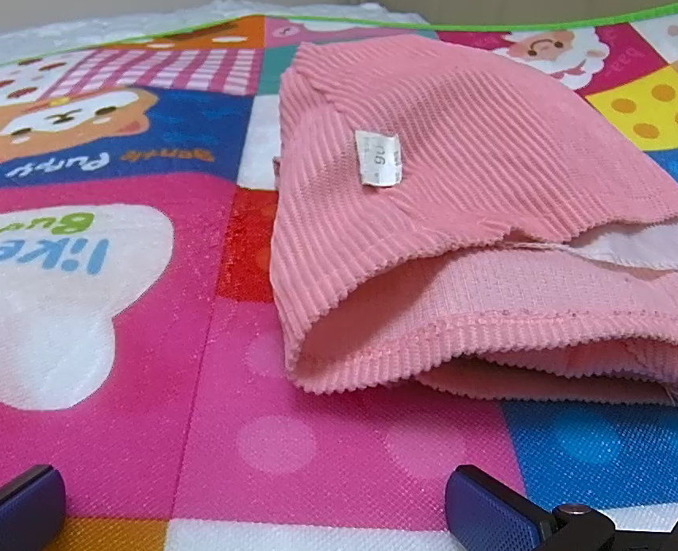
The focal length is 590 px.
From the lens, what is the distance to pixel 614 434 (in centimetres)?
17.6

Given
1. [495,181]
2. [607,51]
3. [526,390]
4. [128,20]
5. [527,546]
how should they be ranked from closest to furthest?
[527,546]
[526,390]
[495,181]
[607,51]
[128,20]

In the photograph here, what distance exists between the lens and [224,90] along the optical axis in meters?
0.473

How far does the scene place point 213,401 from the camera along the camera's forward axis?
17.6cm

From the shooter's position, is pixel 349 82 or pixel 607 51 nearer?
pixel 349 82

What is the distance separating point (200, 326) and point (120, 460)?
60mm

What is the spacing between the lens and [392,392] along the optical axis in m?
0.186

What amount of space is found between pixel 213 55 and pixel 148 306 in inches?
18.38

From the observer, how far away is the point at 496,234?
0.185m

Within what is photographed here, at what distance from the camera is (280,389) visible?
18.5cm

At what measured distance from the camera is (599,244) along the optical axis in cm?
19.8

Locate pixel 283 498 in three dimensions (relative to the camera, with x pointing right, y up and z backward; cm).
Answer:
(-1.4, -5.9, -15.1)

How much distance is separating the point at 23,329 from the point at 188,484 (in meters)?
0.082

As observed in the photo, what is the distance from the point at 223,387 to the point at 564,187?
0.138 m

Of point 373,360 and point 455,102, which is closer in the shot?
point 373,360

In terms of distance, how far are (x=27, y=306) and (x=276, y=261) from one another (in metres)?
0.089

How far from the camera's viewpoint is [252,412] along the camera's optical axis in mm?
176

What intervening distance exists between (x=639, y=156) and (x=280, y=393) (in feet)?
0.632

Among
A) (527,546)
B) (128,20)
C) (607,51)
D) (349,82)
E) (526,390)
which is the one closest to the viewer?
(527,546)

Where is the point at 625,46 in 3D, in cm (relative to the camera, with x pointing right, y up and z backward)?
(28.2, 22.5, -50.5)

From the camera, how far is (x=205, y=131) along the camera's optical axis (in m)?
0.374

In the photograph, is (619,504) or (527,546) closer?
(527,546)

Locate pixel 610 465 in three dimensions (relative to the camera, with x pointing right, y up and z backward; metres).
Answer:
(0.086, -0.056, -0.166)
